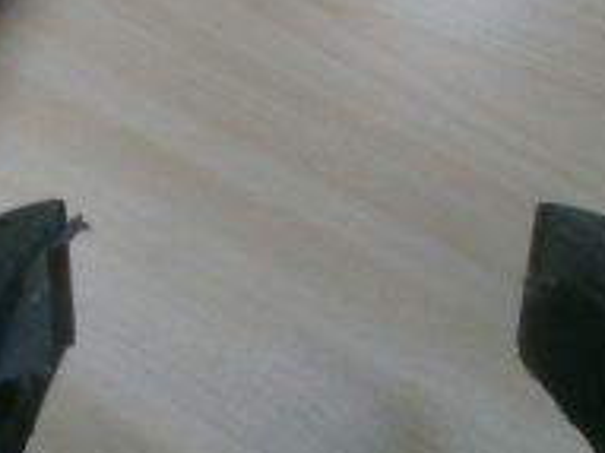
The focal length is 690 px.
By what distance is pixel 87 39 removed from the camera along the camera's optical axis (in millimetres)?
170

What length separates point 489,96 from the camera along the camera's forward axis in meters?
0.177

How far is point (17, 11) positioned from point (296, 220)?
0.094 m

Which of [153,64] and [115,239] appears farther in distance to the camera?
[153,64]

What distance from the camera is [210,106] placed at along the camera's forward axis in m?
0.165

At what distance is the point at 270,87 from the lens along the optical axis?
6.70 inches

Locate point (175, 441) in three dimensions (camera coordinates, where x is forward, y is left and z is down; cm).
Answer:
(12.8, 2.4, 4.0)

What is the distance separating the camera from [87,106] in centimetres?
16.1

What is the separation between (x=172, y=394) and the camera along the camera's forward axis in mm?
132

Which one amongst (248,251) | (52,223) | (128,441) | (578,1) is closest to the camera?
(52,223)

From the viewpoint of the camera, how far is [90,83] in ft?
0.538

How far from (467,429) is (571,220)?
0.060 metres

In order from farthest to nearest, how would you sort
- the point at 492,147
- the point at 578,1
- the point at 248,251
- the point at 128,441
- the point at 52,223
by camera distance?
the point at 578,1 → the point at 492,147 → the point at 248,251 → the point at 128,441 → the point at 52,223

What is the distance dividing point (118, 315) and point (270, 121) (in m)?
0.059

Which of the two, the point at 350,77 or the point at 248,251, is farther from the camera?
the point at 350,77

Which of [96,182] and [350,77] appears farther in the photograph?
[350,77]

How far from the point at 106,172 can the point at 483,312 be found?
0.087 meters

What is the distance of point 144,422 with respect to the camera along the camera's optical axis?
0.423ft

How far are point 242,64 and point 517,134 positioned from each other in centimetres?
7.0

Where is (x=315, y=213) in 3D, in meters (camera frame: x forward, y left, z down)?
(0.155, -0.002, -0.003)

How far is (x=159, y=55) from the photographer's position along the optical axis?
0.561 feet

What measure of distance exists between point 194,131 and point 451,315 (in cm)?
7.1

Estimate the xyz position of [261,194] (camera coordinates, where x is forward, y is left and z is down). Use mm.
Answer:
(155, 10, -7)
